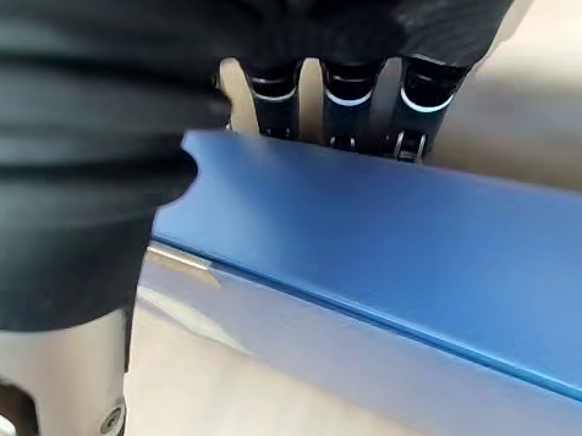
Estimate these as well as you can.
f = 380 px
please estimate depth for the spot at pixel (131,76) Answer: 0.048 metres
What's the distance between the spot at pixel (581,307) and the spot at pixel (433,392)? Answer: 0.046 metres
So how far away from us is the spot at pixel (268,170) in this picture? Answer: 0.131 metres
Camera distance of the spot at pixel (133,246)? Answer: 0.063 metres
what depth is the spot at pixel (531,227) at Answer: 0.111 metres
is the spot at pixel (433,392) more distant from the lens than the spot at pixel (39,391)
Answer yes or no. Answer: yes
